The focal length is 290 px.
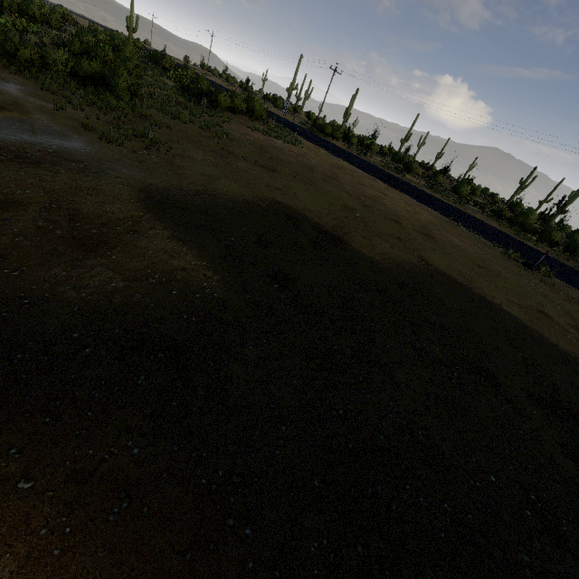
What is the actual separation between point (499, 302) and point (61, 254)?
40.5ft

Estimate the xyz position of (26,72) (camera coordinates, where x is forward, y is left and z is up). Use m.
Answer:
(13.34, 12.11, 9.98)

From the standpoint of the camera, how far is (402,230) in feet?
45.0

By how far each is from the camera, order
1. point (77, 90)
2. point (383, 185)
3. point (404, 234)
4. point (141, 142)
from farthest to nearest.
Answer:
point (383, 185), point (77, 90), point (404, 234), point (141, 142)

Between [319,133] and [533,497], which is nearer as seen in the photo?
[533,497]

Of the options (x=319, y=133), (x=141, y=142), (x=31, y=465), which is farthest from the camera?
(x=319, y=133)

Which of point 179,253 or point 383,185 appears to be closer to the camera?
point 179,253

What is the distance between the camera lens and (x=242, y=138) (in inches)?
743

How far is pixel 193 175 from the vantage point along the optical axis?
1030 centimetres

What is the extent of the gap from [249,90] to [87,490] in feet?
276

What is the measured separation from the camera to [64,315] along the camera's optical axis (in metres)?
3.88

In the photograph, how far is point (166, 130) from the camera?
14.3m

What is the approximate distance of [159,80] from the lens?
27141 mm

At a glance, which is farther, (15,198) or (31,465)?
(15,198)

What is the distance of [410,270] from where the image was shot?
31.8 feet

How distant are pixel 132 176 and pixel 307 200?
6.78 m

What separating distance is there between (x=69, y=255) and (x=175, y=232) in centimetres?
211

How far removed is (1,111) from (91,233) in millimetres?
8030

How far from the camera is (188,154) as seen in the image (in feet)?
40.2

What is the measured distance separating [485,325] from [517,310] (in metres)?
3.12

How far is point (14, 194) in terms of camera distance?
5738 millimetres

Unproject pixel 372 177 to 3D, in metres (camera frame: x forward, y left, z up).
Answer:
(23.80, -6.80, 9.18)

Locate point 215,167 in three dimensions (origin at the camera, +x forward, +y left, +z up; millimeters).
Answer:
(12016, 3060, 5050)
